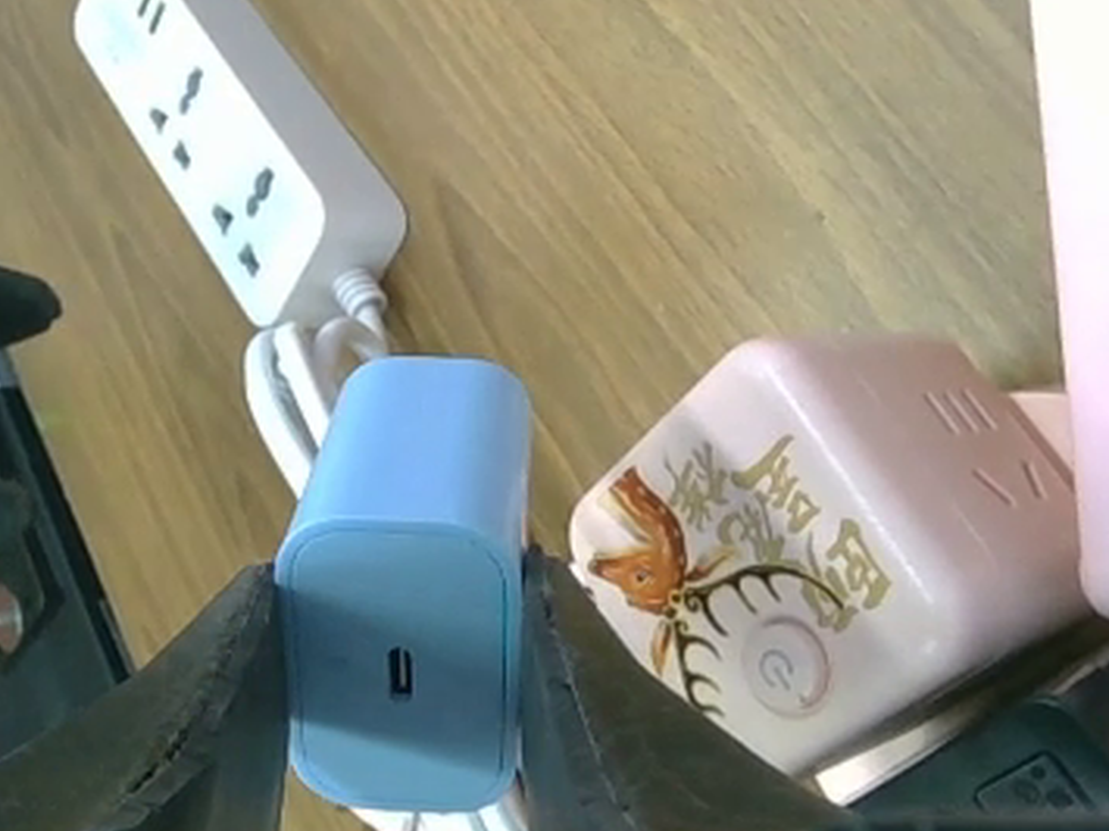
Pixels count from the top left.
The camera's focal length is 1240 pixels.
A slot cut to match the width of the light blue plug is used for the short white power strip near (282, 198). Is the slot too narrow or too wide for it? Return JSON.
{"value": "too narrow"}
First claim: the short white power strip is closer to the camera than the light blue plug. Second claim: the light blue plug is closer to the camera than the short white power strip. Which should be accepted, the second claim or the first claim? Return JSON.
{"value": "the second claim"}
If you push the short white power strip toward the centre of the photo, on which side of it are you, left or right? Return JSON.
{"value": "left"}
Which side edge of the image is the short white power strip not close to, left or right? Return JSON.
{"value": "right"}
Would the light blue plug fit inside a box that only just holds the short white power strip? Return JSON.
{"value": "yes"}
